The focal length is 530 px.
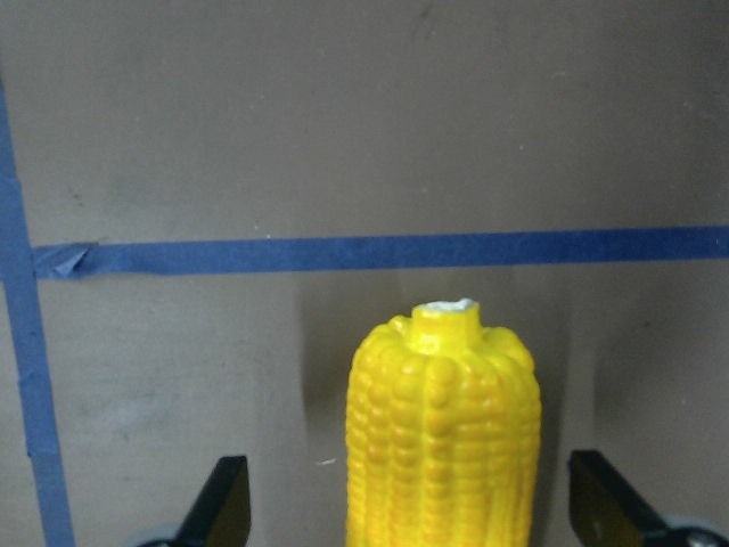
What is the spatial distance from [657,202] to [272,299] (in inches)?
4.64

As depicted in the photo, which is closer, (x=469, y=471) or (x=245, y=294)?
(x=469, y=471)

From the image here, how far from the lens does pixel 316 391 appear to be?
16.7 centimetres

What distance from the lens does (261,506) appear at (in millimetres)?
175

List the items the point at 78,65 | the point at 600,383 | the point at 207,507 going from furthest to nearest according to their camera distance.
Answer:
the point at 600,383
the point at 78,65
the point at 207,507

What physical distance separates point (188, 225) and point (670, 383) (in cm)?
15.7

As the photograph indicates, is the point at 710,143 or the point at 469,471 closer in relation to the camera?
the point at 469,471

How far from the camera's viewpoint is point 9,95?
14.8cm

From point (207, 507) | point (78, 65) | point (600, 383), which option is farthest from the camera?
point (600, 383)

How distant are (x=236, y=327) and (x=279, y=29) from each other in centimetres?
8.7

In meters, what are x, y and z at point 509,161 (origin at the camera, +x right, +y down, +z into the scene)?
(0.041, -0.033, 0.153)

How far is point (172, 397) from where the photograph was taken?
0.547 ft

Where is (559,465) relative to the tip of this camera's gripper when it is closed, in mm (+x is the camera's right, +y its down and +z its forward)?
(51, 4, 12)

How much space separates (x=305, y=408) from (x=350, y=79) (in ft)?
0.33

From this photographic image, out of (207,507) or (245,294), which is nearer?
(207,507)

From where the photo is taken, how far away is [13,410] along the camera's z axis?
0.17 m

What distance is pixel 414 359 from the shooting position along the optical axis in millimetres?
127

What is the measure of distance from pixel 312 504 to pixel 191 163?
0.12 metres

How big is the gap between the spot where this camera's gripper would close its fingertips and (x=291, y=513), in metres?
0.04

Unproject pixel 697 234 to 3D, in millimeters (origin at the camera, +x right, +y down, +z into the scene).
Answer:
(99, -12, 157)

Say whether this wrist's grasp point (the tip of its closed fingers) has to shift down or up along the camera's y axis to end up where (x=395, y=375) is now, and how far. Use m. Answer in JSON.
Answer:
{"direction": "up", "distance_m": 0.034}

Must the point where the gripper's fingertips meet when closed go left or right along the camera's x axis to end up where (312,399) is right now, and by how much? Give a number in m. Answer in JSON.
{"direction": "left", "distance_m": 0.029}

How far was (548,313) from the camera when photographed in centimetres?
16.2

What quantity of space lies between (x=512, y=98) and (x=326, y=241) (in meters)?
0.07

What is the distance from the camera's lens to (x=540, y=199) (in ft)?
0.51

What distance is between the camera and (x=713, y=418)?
0.17 m

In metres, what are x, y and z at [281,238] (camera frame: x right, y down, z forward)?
(-0.025, -0.011, 0.157)
